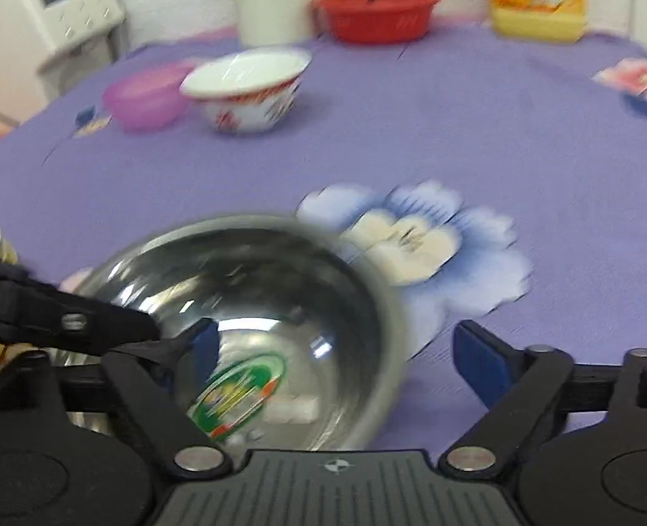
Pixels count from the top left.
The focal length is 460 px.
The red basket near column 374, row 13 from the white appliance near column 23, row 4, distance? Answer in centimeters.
~57.0 centimeters

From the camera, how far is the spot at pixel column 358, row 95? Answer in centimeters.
~42.9 centimeters

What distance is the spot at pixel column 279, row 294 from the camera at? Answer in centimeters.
~16.3 centimeters

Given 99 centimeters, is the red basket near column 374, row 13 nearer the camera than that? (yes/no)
yes

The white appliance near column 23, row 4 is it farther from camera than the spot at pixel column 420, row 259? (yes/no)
yes

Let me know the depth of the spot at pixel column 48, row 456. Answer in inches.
~2.1 inches

